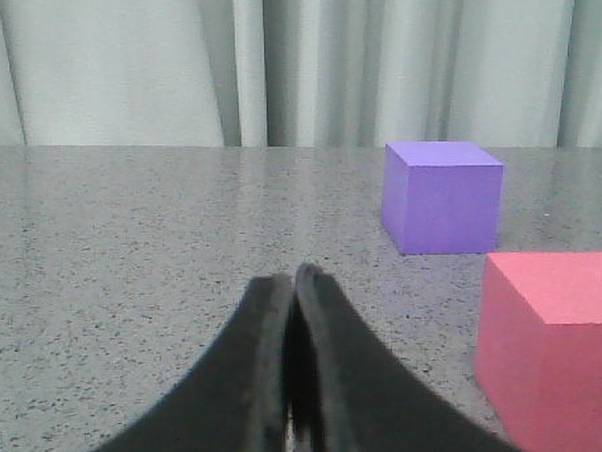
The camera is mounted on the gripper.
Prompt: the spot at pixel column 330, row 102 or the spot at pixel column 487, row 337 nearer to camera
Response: The nearer to the camera, of the spot at pixel column 330, row 102 and the spot at pixel column 487, row 337, is the spot at pixel column 487, row 337.

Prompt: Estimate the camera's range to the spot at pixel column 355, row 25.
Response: The spot at pixel column 355, row 25 sits 65.3 cm from the camera.

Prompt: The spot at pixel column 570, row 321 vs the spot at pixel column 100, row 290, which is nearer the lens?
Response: Of the spot at pixel column 100, row 290 and the spot at pixel column 570, row 321, the one nearer the lens is the spot at pixel column 570, row 321.

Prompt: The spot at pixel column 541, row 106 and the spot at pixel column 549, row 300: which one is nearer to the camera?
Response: Comparing the spot at pixel column 541, row 106 with the spot at pixel column 549, row 300, the nearer to the camera is the spot at pixel column 549, row 300.

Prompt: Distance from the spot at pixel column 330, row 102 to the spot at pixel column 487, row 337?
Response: distance from the spot at pixel column 487, row 337 to the spot at pixel column 330, row 102 is roughly 43.0 cm

